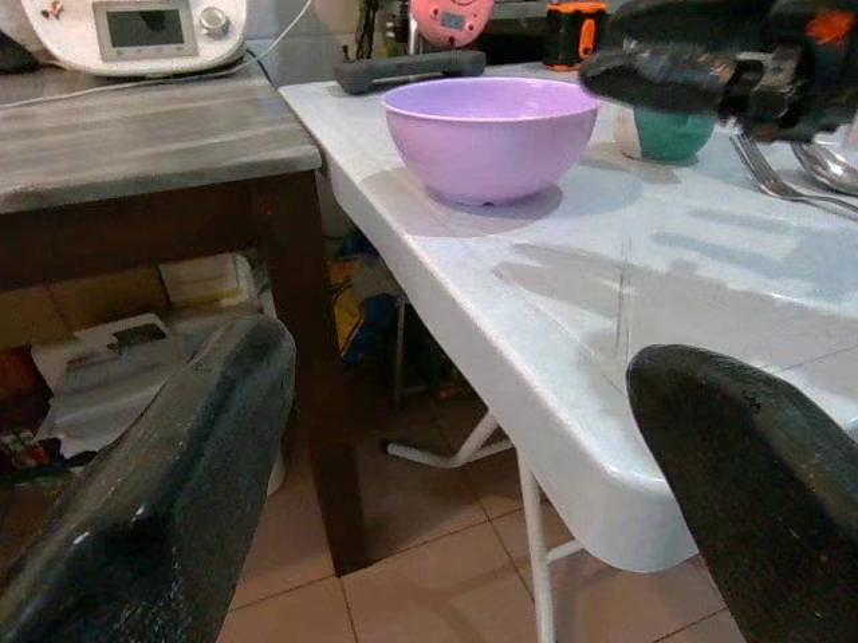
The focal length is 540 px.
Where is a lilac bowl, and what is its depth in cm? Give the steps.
Pixel: (484, 139)
Edge pixels: (394, 140), (589, 140)
Size in the image = 589 − 394 = 195 px
Actual size ≈ 12.0 cm
Distance from the camera = focal length × actual size ÷ size in the image = 540 × 12.0 ÷ 195 = 33.2 cm
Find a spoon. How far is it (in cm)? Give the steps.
Pixel: (833, 170)
Edge pixels: (818, 182), (833, 152)
Size in the image = √((833 − 818)² + (182 − 152)²) = 34 px
Actual size ≈ 2.3 cm
Distance from the camera = focal length × actual size ÷ size in the image = 540 × 2.3 ÷ 34 = 36.5 cm
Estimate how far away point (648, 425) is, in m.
0.10
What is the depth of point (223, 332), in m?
0.09
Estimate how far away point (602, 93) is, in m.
0.25
